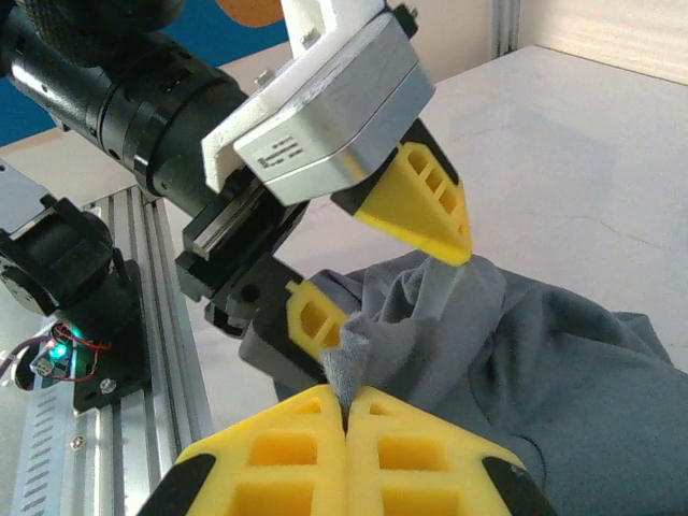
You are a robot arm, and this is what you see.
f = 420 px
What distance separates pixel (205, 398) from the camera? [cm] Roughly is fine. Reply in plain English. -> Along the camera's viewing axis, pixel (205, 398) is 37 cm out.
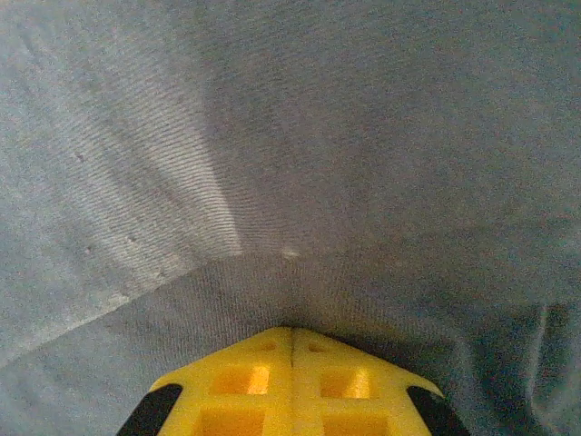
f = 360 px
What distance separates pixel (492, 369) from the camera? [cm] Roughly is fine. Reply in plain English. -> Along the camera's viewing axis, pixel (492, 369) is 8 cm out.
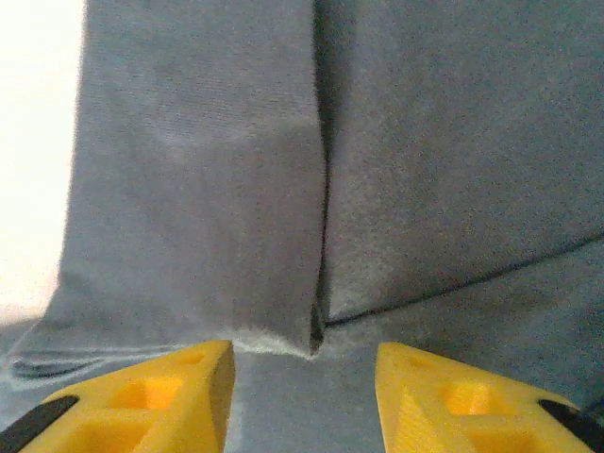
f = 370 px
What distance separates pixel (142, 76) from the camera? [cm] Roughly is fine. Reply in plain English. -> Along the camera's viewing axis, pixel (142, 76) is 10 cm out.
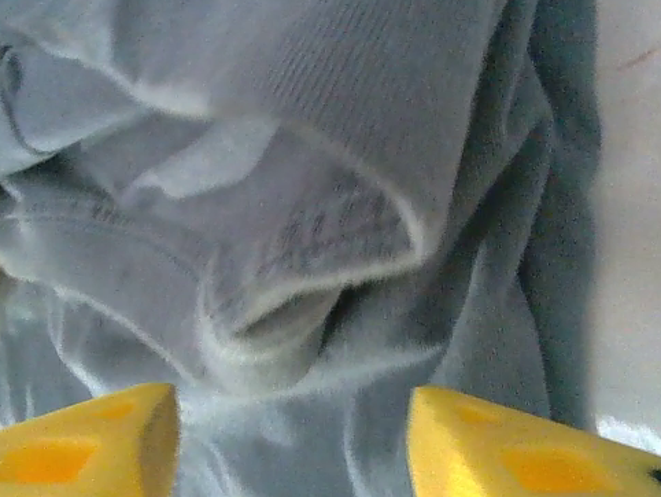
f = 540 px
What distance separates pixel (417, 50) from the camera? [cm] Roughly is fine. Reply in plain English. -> Along the camera's viewing axis, pixel (417, 50) is 7 cm out.
